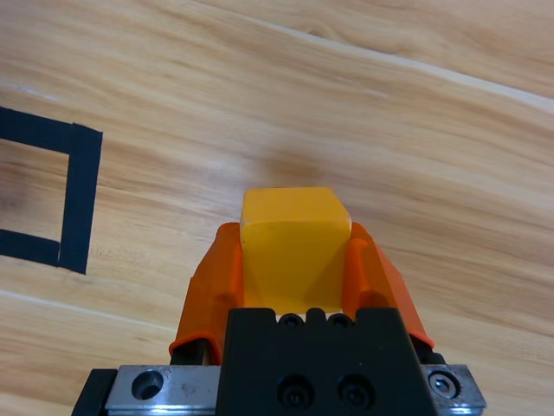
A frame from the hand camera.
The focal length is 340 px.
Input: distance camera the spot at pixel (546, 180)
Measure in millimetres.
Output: Its depth is about 222 mm.
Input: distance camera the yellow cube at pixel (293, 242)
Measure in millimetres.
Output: Its depth is about 129 mm.
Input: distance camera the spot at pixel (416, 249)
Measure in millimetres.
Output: Its depth is about 235 mm.
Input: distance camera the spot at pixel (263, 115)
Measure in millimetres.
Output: Its depth is about 213 mm.
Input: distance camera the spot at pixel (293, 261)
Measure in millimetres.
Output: Its depth is about 132 mm.
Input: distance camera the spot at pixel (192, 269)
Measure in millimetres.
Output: Its depth is about 240 mm.
